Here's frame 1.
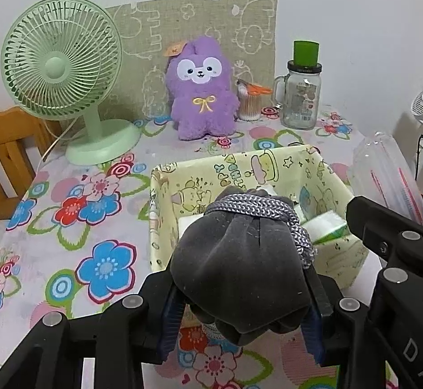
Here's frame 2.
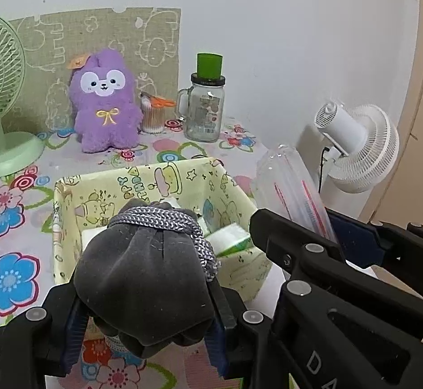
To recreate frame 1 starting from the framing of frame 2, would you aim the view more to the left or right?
Left.

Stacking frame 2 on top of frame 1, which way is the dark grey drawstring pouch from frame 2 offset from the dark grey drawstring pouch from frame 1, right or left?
Left.

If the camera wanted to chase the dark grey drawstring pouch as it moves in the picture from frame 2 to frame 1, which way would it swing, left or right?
Right.

